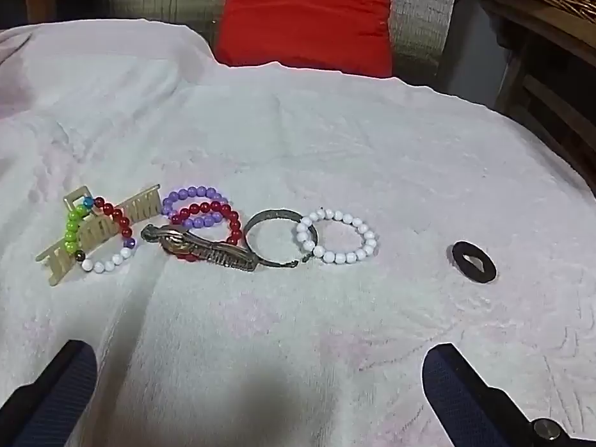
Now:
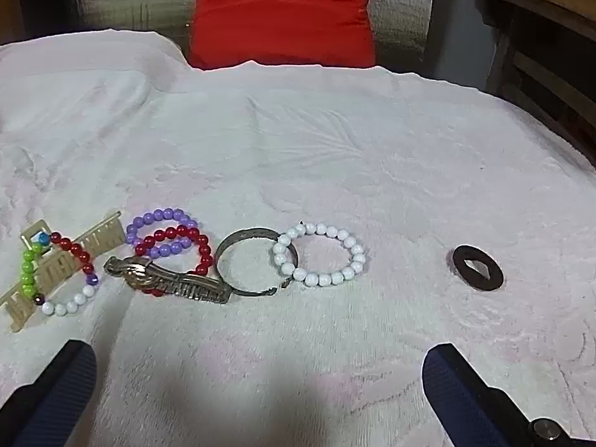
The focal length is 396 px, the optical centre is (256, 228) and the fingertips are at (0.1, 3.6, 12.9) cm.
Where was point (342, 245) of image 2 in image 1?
[355, 230]
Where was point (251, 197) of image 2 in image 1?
[276, 183]
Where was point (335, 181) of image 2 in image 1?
[350, 175]
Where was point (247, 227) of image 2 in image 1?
[273, 208]
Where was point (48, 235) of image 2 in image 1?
[92, 199]
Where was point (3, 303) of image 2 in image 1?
[46, 256]
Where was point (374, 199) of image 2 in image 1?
[384, 194]
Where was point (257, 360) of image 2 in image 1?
[278, 319]
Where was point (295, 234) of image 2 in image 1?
[316, 217]
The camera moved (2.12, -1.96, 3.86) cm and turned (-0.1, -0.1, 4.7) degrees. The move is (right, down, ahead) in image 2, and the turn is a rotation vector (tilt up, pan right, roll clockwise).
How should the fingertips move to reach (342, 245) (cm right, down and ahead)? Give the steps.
In image 1: (355, 230)
Lens distortion: small
Without the rotation = (355, 230) rotated by (0.1, 0.1, -4.7) degrees = (356, 221)
Disparity in y = 221 - 245 = -24 px
Pixels from centre = 221 - 228 = -7 px
Depth = (focal length · move down - pixels from centre · move ahead) / disparity = (396 · (-1.96) - (-7) · 3.86) / (-24) = (-776.16 - (-27.02)) / (-24) = -749.14 / (-24) = 31.2 cm
Right of the camera = (x - centre x) · depth / focal length = (342 - 256) · 31.2 / 396 = 6.8 cm
Down from the camera = (y - centre y) · depth / focal length = (245 - 228) · 31.2 / 396 = 1.3 cm
From the fingertips = (right, down, depth) - fingertips = (6.8, 1.3, 31.2) - (0.1, 3.6, 12.9) = (6.7, -2.3, 18.3) cm
If I closed now, would that point be between the fingertips? no
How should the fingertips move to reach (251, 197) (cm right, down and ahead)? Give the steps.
In image 1: (276, 183)
Lens distortion: small
Without the rotation = (276, 183) rotated by (0.1, 0.1, -4.7) degrees = (273, 181)
Disparity in x = 273 - 251 = 22 px
Pixels from centre = 273 - 256 = 17 px
Depth = (focal length · move right - pixels from centre · move ahead) / disparity = (396 · 2.12 - 17 · 3.86) / 22 = (839.52 - 65.62) / 22 = 773.9 / 22 = 35.2 cm
Right of the camera = (x - centre x) · depth / focal length = (251 - 256) · 35.2 / 396 = -0.4 cm
Down from the camera = (y - centre y) · depth / focal length = (197 - 228) · 35.2 / 396 = -2.8 cm
From the fingertips = (right, down, depth) - fingertips = (-0.4, -2.8, 35.2) - (0.1, 3.6, 12.9) = (-0.5, -6.4, 22.3) cm
If I closed now, would that point be between the fingertips? no
